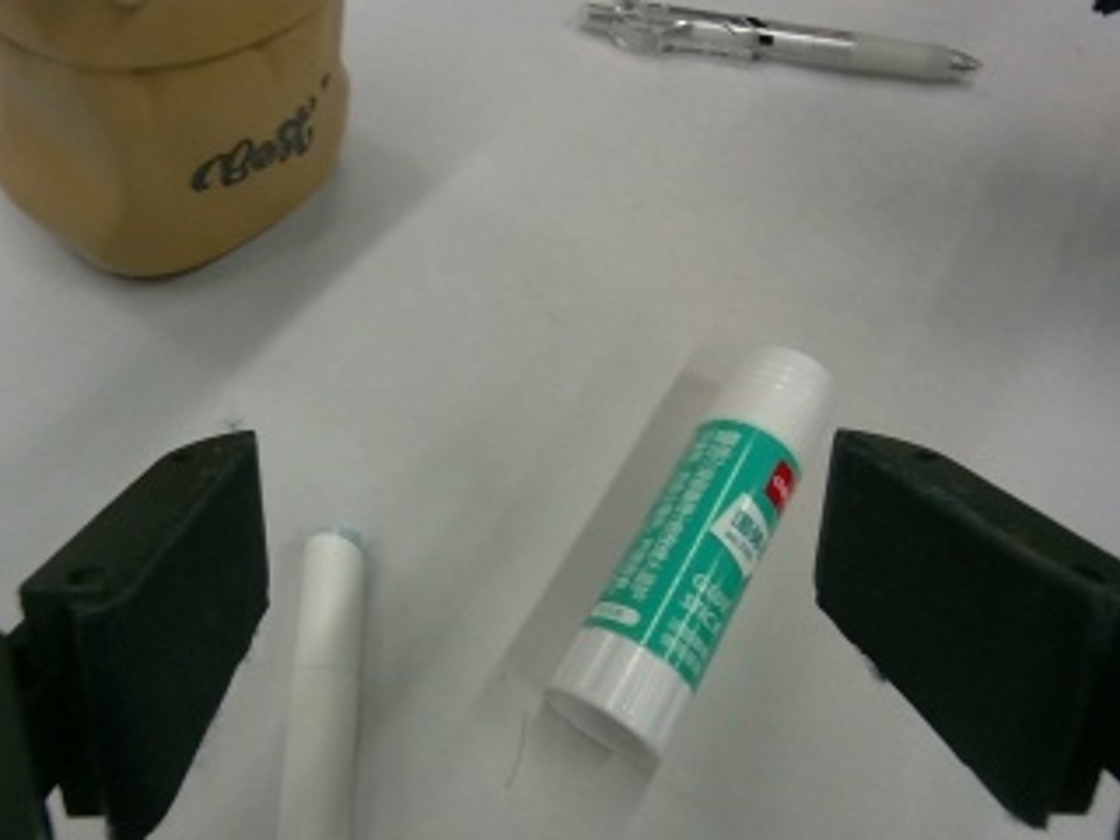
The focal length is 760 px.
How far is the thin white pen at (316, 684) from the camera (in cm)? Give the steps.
Actual span ≈ 1.3 cm
Endpoints: (290, 682), (360, 688)
Span in the image = √((360 - 290)² + (688 - 682)²) = 70 px
Depth = focal length · actual span / span in the image = 760 · 1.3 / 70 = 14.1 cm
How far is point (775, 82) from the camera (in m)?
0.262
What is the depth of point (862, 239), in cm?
23.5
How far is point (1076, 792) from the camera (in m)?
0.065
